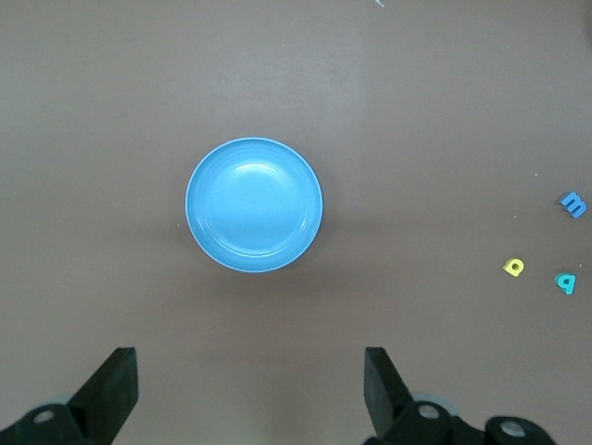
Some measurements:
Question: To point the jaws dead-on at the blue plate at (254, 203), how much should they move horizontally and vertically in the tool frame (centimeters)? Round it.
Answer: To line the gripper up with the blue plate at (254, 203) in its own frame, it should move 2 centimeters to the left and 4 centimeters up.

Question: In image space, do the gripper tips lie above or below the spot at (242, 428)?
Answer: In the picture, the gripper tips are above the spot at (242, 428).

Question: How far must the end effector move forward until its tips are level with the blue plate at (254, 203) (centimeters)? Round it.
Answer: The along-axis distance from the fingertips to the blue plate at (254, 203) works out to 41 centimeters.

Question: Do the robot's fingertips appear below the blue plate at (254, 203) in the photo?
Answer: Yes.

